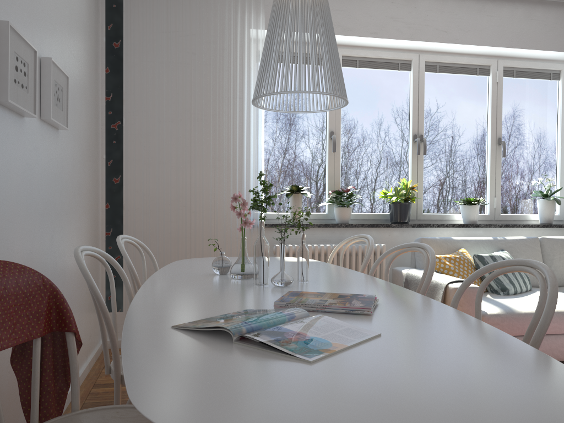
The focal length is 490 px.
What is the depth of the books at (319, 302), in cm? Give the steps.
Endpoints: (276, 300), (375, 304)
Physical size ~ 28.7 cm
Size in the image = sqrt((375 - 276)**2 + (304 - 300)**2) = 99 px
Distance from the camera = focal length * physical size / size in the image = 490 * 28.7 / 99 = 142.1 cm
